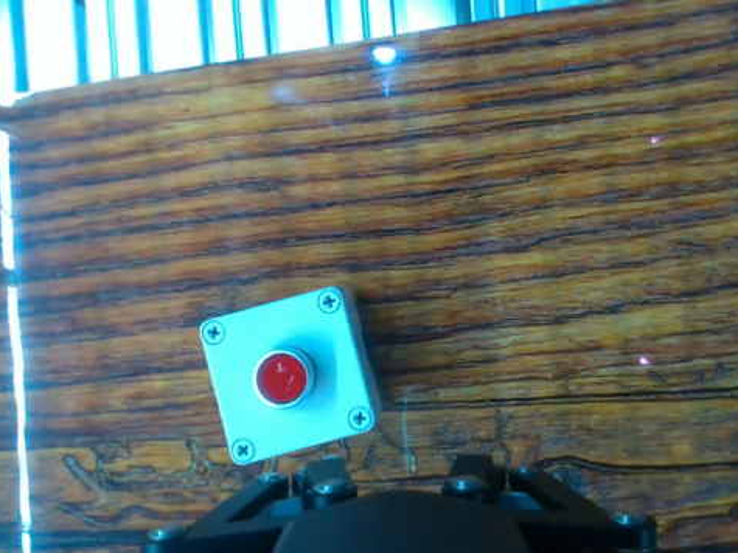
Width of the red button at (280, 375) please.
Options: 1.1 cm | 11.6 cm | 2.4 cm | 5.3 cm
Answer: 2.4 cm
